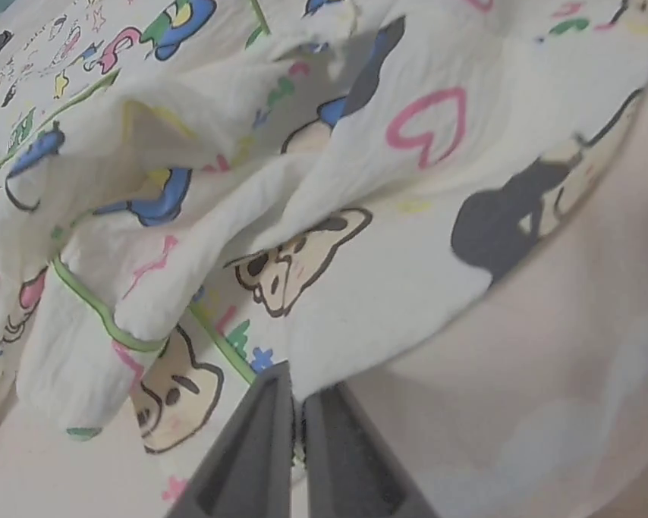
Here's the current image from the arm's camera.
distance camera to the spot at pixel [450, 266] = 9 centimeters
depth excess of the spot at pixel [50, 463] over the spot at pixel [253, 216] = 2 centimeters
the spot at pixel [580, 42] depth value = 8 centimeters
the spot at pixel [18, 21]/the spot at pixel [314, 38] closer to camera = The spot at pixel [314, 38]
the spot at pixel [580, 42] ↔ the spot at pixel [314, 38] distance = 7 centimeters
